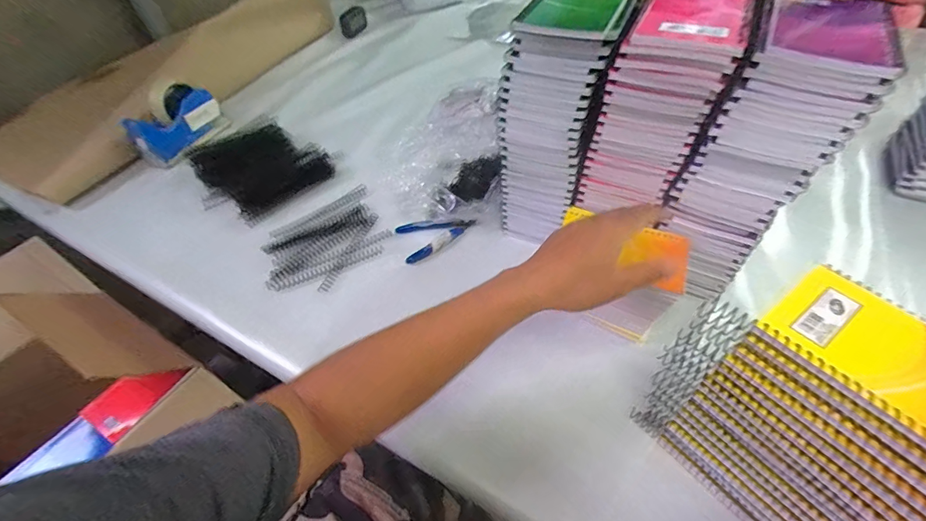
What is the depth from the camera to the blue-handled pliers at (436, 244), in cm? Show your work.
Edges: (394, 231), (475, 220)
Actual size parallel to the image plane ≈ 11.6 cm
Size in pixels = √((475 − 394)² + (231 − 220)²) = 82 px
Focal length ≈ 410 px
Distance from the camera = focal length × actual size ÷ size in pixels = 410 × 11.6 ÷ 82 = 58.0 cm
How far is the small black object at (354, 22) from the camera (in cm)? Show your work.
Edges: (352, 6), (352, 39)
Actual size parallel to the image plane ≈ 8.6 cm
Size in pixels = 39 − 6 = 33 px
Distance from the camera = focal length × actual size ÷ size in pixels = 410 × 8.6 ÷ 33 = 106.8 cm
